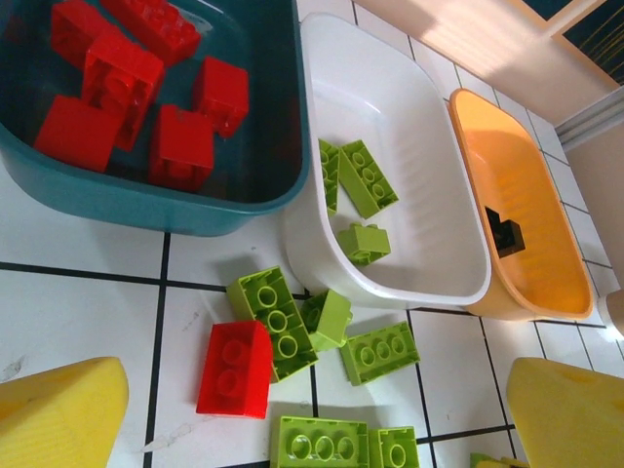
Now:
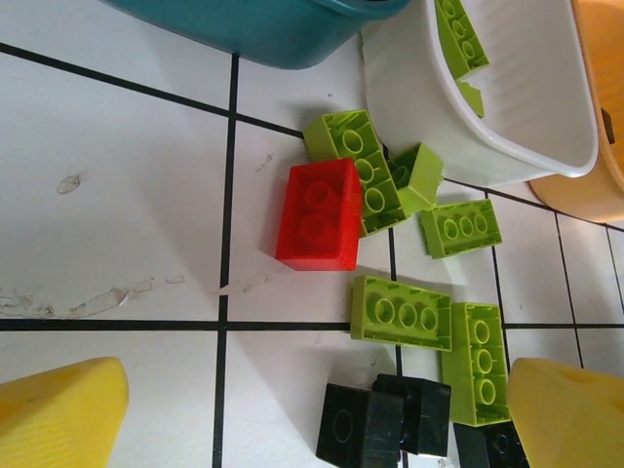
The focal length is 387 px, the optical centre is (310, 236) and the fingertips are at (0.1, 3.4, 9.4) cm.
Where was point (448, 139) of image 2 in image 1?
[348, 288]
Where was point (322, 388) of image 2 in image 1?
out of view
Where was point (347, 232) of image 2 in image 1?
[254, 388]
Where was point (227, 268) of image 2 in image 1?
[153, 424]
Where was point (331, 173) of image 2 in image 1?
[244, 332]
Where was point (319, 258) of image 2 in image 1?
[229, 414]
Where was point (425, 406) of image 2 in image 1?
out of view
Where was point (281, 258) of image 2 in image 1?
[201, 412]
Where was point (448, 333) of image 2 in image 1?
[367, 460]
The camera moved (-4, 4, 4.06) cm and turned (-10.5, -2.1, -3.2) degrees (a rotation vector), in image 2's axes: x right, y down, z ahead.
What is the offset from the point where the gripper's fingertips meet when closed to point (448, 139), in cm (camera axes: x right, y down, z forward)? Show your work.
Same point in image 1: (348, 288)
Lens distortion: small
With the camera's turn undone = (348, 288) rotated by (10.5, 2.1, 3.2) degrees = (361, 219)
Disparity in x = 361 - 448 = -87 px
Pixels from centre = 361 - 310 = 51 px
Depth = (focal length × move right - pixels from centre × move ahead) / disparity = (387 × (-4) - 51 × 4.06) / (-87) = (-1548 - 207.06) / (-87) = -1755.06 / (-87) = 20.2 cm
Right of the camera = (x - centre x) × depth / focal length = (448 - 310) × 20.2 / 387 = 7.2 cm
Down from the camera = (y - centre y) × depth / focal length = (139 - 236) × 20.2 / 387 = -5.1 cm
Offset = (right, down, depth) - fingertips = (7.2, -5.1, 20.2) - (0.1, 3.4, 9.4) = (7.1, -8.5, 10.8) cm
Between the fingers? no
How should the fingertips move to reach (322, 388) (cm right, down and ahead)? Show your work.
Same point in image 1: out of view, so can't triangulate
Depth by eye ≈ 18.1 cm
Right of the camera = (x - centre x) × depth / focal length = (322 - 310) × 18.1 / 387 = 0.6 cm
Down from the camera = (y - centre y) × depth / focal length = (388 - 236) × 18.1 / 387 = 7.1 cm
Offset = (right, down, depth) - fingertips = (0.6, 7.1, 18.1) - (0.1, 3.4, 9.4) = (0.5, 3.7, 8.7) cm
Between the fingers? no
